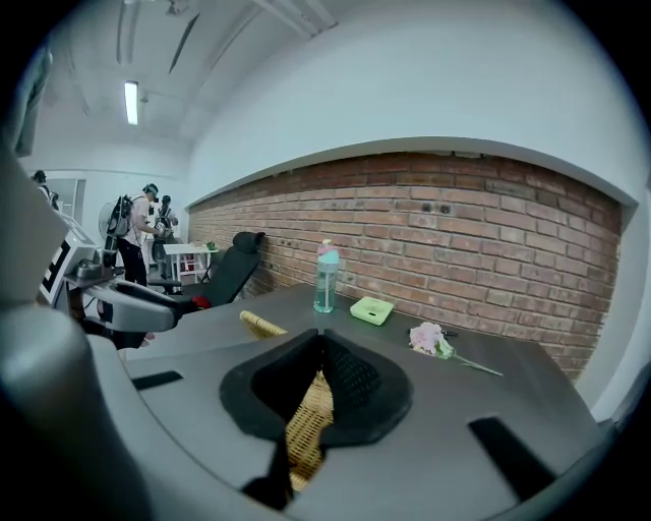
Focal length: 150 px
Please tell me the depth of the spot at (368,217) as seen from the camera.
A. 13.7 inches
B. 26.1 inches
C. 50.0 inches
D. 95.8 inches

B

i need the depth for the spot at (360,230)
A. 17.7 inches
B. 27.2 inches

B

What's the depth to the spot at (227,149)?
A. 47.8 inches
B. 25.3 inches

A

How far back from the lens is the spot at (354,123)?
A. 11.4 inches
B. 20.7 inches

B

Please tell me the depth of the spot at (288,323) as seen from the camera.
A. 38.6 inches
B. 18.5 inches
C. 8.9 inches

B

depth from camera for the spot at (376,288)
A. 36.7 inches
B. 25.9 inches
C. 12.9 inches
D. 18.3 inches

B

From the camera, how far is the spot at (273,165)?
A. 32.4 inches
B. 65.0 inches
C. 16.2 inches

A

